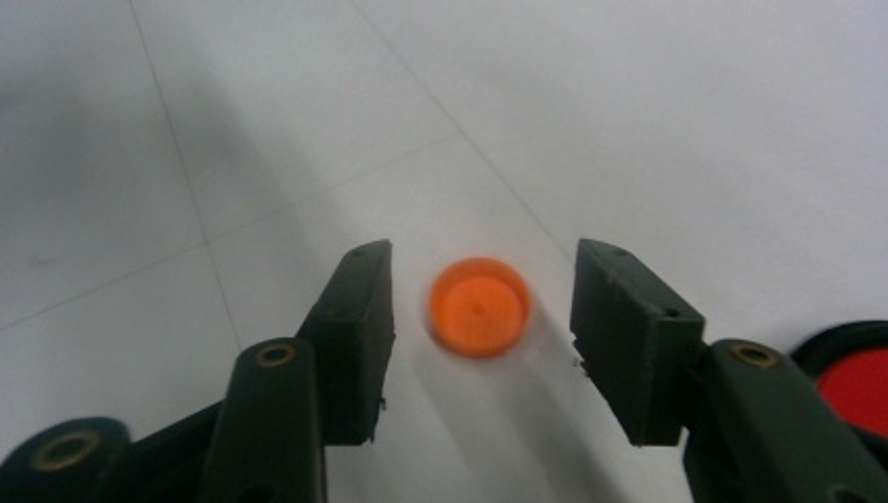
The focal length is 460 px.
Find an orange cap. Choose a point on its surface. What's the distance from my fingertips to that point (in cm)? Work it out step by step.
Where the fingertips would meet: pixel (479, 277), depth ≈ 11.2 cm
Orange cap: pixel (478, 309), depth ≈ 12.0 cm
Forward = object depth - fingertip depth = 12.0 - 11.2 = 0.8 cm
Right of the fingertips ≈ 0.0 cm
Down from the fingertips ≈ 0.9 cm
Total distance = sqrt(forward^2 + right^2 + down^2) = sqrt(0.8^2 + 0.0^2 + 0.9^2) = 1.2 cm
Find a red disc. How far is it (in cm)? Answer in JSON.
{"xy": [859, 386], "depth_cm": 9.5}
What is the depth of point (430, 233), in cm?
13.7
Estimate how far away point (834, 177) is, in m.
0.14
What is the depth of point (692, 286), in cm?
12.3
